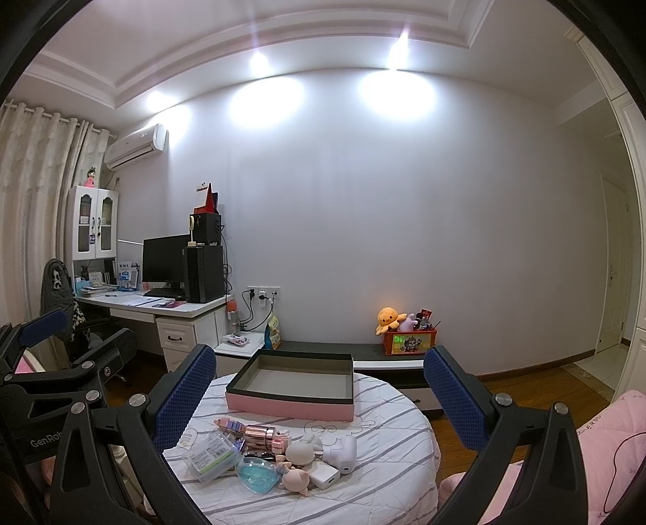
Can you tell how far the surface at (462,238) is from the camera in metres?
1.52 m
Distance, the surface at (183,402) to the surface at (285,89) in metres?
2.18 m
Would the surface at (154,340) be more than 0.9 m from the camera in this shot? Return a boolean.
True
